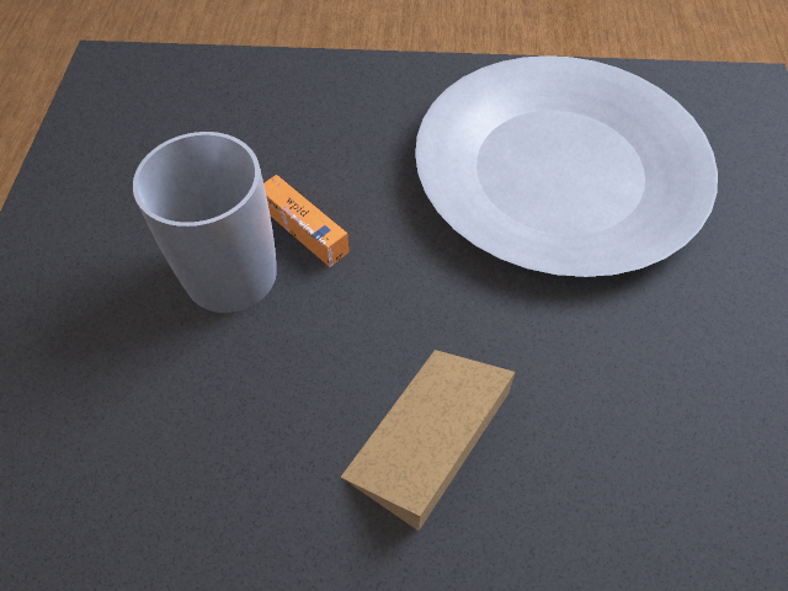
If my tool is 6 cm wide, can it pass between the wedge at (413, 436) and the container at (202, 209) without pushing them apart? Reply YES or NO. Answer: YES
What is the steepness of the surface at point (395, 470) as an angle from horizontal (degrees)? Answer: 29
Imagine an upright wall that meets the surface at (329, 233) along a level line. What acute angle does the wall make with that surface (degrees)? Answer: 90
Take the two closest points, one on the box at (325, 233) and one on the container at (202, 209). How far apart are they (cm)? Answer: 2
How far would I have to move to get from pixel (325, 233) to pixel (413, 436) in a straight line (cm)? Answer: 17
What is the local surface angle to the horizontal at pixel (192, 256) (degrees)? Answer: 89
